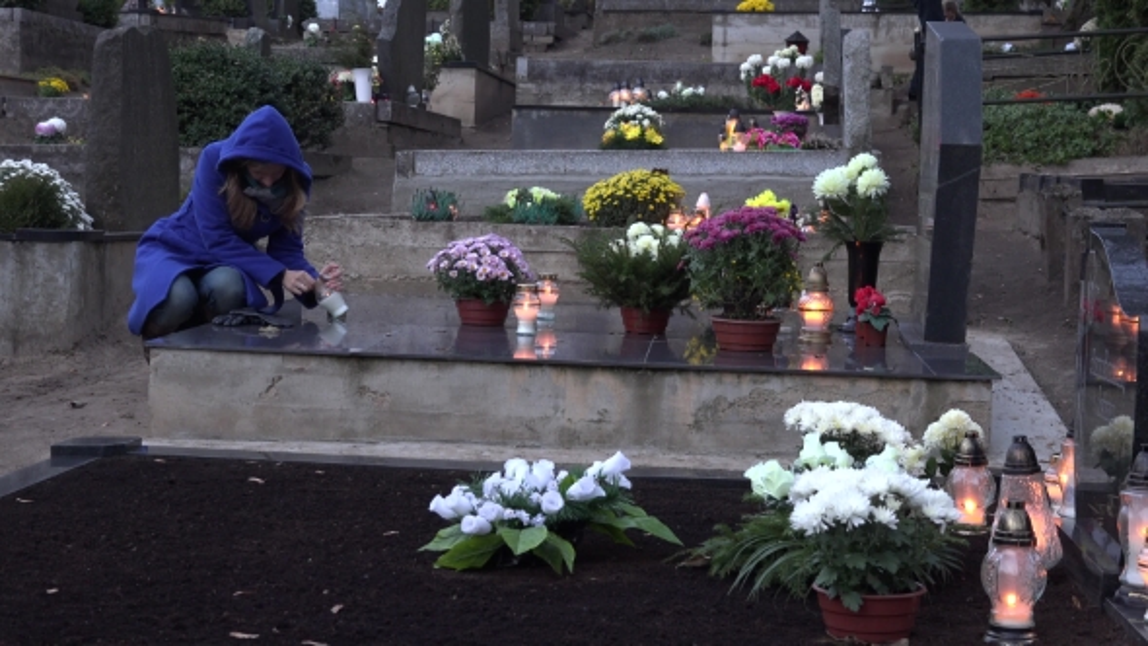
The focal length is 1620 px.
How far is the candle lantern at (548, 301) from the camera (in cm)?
895.3
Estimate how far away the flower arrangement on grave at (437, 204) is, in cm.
1316.4
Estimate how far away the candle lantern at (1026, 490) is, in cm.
460.5
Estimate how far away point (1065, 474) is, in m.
5.324
